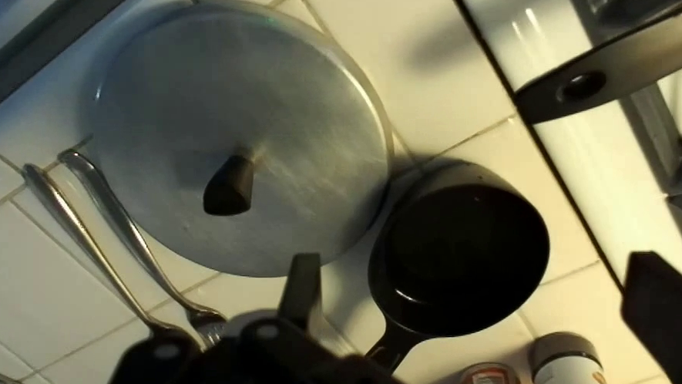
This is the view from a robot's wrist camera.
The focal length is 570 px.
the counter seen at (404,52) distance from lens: 28 centimeters
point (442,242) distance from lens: 30 centimeters
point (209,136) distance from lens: 29 centimeters
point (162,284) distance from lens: 37 centimeters
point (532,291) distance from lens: 29 centimeters
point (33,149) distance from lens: 34 centimeters
